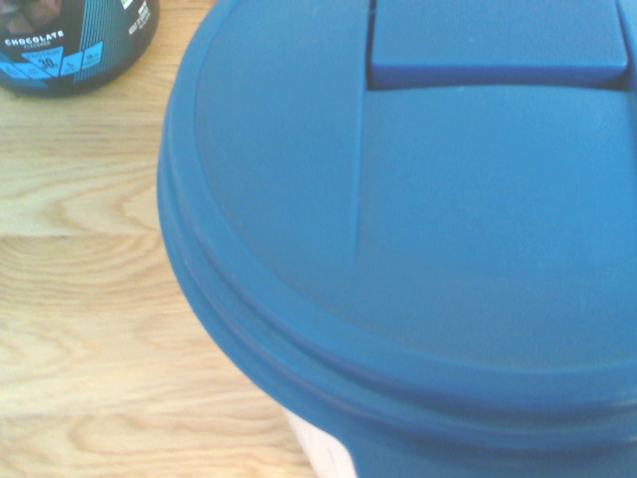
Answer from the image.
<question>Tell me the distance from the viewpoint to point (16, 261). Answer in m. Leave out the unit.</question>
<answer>0.346</answer>
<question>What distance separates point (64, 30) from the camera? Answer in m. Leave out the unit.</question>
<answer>0.360</answer>
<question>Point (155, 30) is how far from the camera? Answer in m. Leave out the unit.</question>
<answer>0.415</answer>
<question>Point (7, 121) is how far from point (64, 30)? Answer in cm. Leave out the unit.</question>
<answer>7.8</answer>
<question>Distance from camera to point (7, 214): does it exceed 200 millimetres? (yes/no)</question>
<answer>yes</answer>
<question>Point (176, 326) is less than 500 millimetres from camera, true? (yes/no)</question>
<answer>yes</answer>
